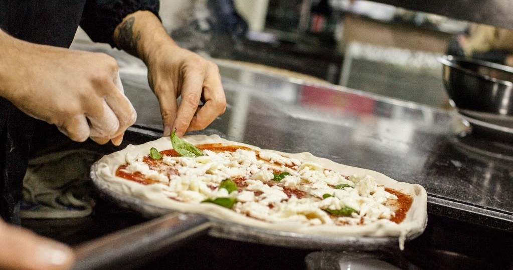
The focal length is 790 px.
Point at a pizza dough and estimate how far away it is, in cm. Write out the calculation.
Location: (227, 215)
Edges: (94, 171), (424, 217)
Apparent size = sqrt((424 - 94)^2 + (217 - 171)^2) = 333 px
True size ≈ 30.7 cm
Depth = focal length * true size / apparent size = 790 * 30.7 / 333 = 72.8 cm
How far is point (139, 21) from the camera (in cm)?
103.7
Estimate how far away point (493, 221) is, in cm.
83.3
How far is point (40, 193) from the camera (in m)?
0.956
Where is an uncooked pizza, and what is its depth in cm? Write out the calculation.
Location: (265, 188)
Edges: (98, 162), (423, 211)
Apparent size = sqrt((423 - 98)^2 + (211 - 162)^2) = 329 px
True size ≈ 32.3 cm
Depth = focal length * true size / apparent size = 790 * 32.3 / 329 = 77.6 cm
